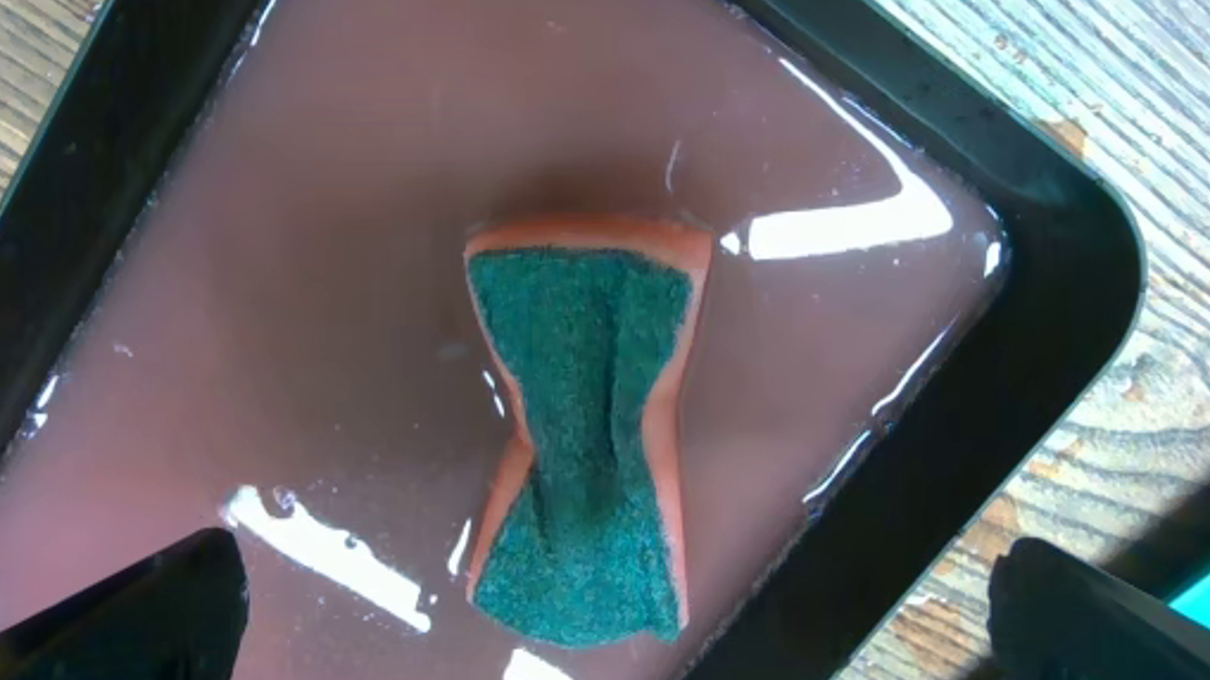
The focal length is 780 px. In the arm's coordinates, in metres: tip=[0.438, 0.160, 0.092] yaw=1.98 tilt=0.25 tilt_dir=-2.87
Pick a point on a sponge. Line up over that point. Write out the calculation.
Sponge: at (581, 441)
Spot straight below the gripper: (606, 396)
Offset right in the image ≈ -0.005 m
Offset up in the image ≈ -0.010 m
Image right, in the arm's axes = (cos(yaw), sin(yaw)) = (cos(1.98), sin(1.98)) = (-0.398, 0.917)
Image up, in the arm's axes = (-sin(yaw), cos(yaw)) = (-0.917, -0.398)
Move = offset right * image right + offset up * image up = -0.005 * (-0.398, 0.917) + (-0.010) * (-0.917, -0.398) = (0.011, -0.001) m
Target = tip + move = (0.438, 0.160) + (0.011, -0.001) = (0.449, 0.159) m
Distance to move = sqrt(0.011^2 + (-0.001)^2) = 0.011 m
Already lined up (within 0.02 m)? 0.011 < 0.02, so yes
